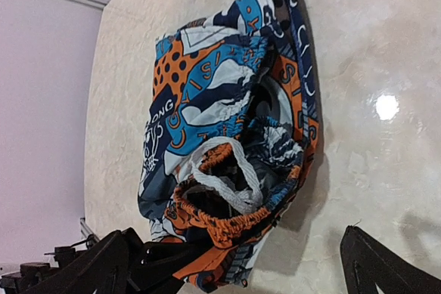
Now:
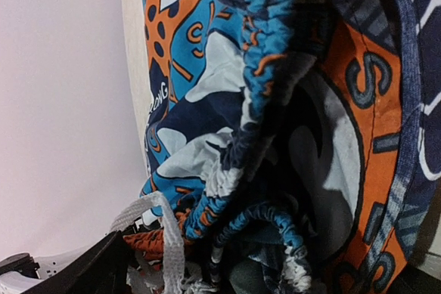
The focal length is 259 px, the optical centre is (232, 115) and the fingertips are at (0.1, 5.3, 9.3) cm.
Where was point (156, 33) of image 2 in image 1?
[177, 67]
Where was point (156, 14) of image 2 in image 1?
[179, 57]
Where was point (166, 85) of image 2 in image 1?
[173, 100]
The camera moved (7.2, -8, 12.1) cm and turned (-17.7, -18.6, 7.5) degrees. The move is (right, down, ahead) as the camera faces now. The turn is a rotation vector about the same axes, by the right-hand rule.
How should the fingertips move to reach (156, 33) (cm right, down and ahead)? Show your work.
Match in image 1: (177, 67)
Lens distortion: small
With the camera's turn undone = (177, 67) rotated by (17.7, 18.6, -7.5) degrees = (249, -19)
Shift in x = 249 - 156 = 93 px
Pixels from centre = 249 - 232 = 17 px
Depth = (focal length * move right - pixels from centre * move ahead) / shift = (259 * 7.2 - 17 * 12.1) / 93 = (1864.8 - 205.7) / 93 = 1659.1 / 93 = 17.8 cm
Right of the camera ~ -5.5 cm
Down from the camera ~ -6.0 cm
Offset = (right, down, depth) - fingertips = (-5.5, -6.0, 17.8) - (0.1, 5.3, 9.3) = (-5.6, -11.3, 8.5) cm
If I closed now, would that point be between the fingertips? no
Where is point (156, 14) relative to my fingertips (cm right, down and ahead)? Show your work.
Match in image 1: (179, 57)
Lens distortion: noticeable, but triangulation still works here
With the camera's turn undone = (179, 57) rotated by (17.7, 18.6, -7.5) degrees = (250, -32)
Shift in x = 250 - 156 = 94 px
Pixels from centre = 250 - 232 = 18 px
Depth = (focal length * move right - pixels from centre * move ahead) / shift = (259 * 7.2 - 18 * 12.1) / 94 = (1864.8 - 217.8) / 94 = 1647 / 94 = 17.5 cm
Right of the camera ~ -5.5 cm
Down from the camera ~ -7.4 cm
Offset = (right, down, depth) - fingertips = (-5.5, -7.4, 17.5) - (0.1, 5.3, 9.3) = (-5.6, -12.7, 8.2) cm
If I closed now, would that point be between the fingertips? no
